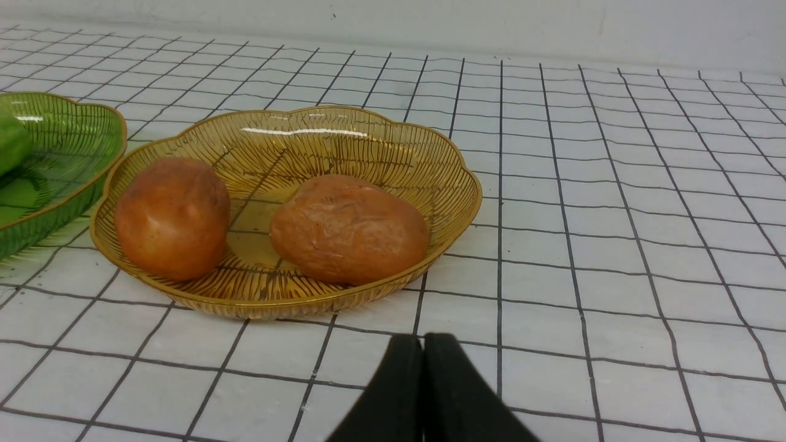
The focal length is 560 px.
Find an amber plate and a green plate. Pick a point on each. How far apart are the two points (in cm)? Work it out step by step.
Amber plate: at (268, 149), depth: about 46.4 cm
Green plate: at (50, 189), depth: about 43.2 cm
Gap in the image plane: about 16.4 cm
Depth gap = 46.4 - 43.2 = 3.2 cm
Total distance = sqrt(gap in the image plane^2 + depth gap^2) = sqrt(16.4^2 + 3.2^2) = 16.7 cm
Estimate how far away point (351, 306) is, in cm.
31.1
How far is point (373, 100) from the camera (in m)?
0.599
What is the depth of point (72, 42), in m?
0.727
